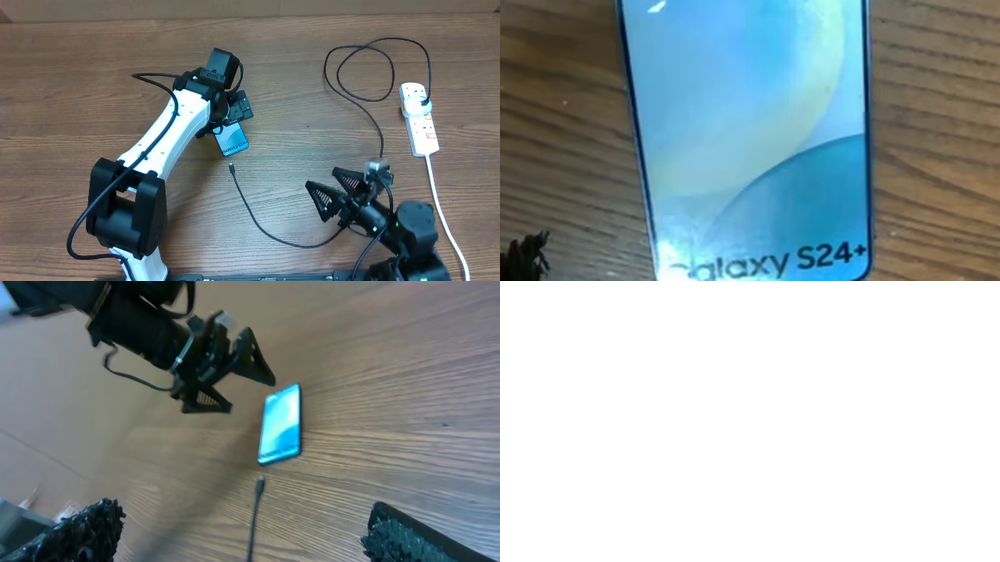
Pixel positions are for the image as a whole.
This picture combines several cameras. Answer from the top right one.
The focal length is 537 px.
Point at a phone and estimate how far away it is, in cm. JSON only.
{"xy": [742, 43], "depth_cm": 16.3}
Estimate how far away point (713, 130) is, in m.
0.169
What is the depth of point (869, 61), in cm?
17.0
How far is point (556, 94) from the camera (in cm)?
16.6
